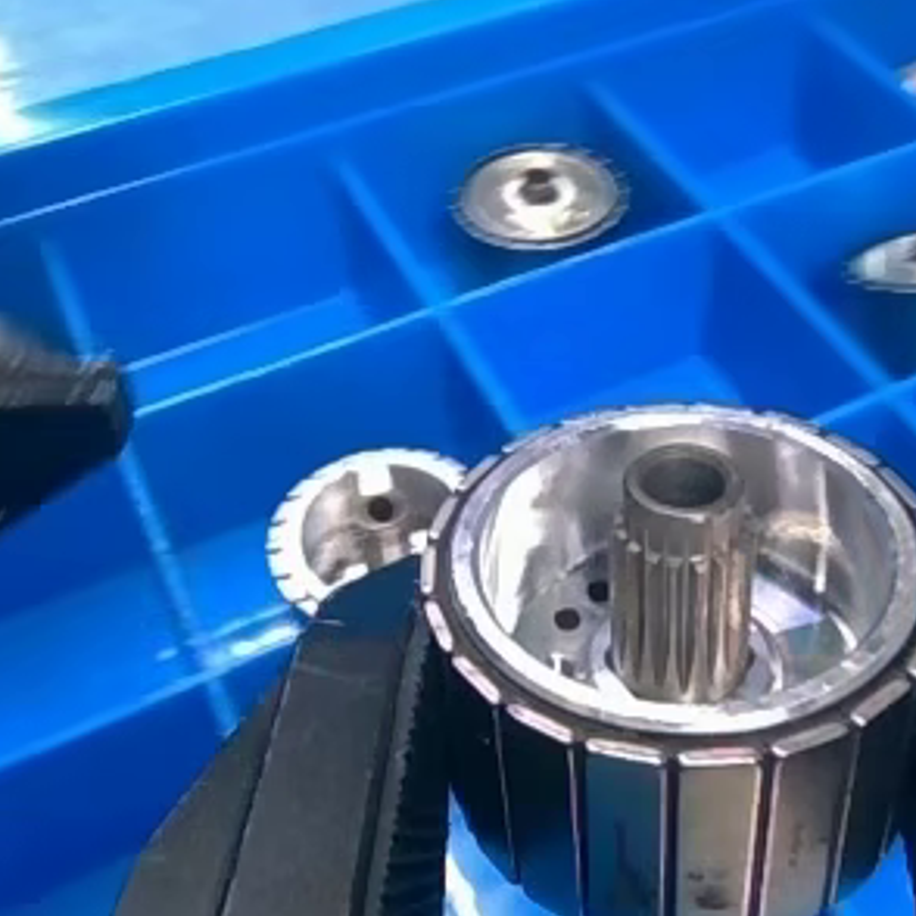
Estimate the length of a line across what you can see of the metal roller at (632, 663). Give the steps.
True size ≈ 3.1 cm
Endpoints: (434, 633), (914, 707)
Size in pixels = √((914 - 434)² + (707 - 633)²) = 486 px
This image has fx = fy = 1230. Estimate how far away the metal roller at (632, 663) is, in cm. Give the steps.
Depth = focal length · true size / size in pixels = 1230 · 3.1 / 486 = 7.8 cm
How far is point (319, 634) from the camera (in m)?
0.08
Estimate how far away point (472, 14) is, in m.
0.23
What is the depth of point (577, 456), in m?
0.09
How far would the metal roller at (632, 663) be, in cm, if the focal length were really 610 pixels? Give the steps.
Depth = focal length · true size / size in pixels = 610 · 3.1 / 486 = 3.9 cm
